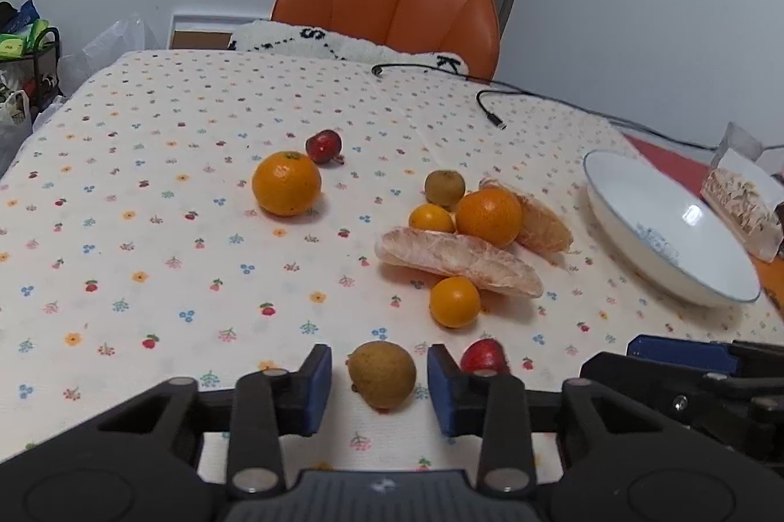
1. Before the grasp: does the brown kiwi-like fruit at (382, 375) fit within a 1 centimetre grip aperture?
no
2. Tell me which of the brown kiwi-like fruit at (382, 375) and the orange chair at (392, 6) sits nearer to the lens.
It looks like the brown kiwi-like fruit is nearer.
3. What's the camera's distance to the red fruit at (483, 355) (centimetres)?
Roughly 17.8 centimetres.
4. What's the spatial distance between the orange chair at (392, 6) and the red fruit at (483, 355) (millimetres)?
Around 886 millimetres.
